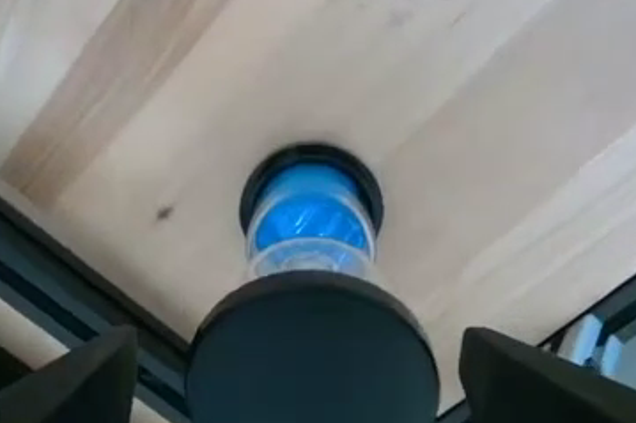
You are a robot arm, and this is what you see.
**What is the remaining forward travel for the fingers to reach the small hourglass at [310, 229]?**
5.9 cm

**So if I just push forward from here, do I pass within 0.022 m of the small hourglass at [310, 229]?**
yes

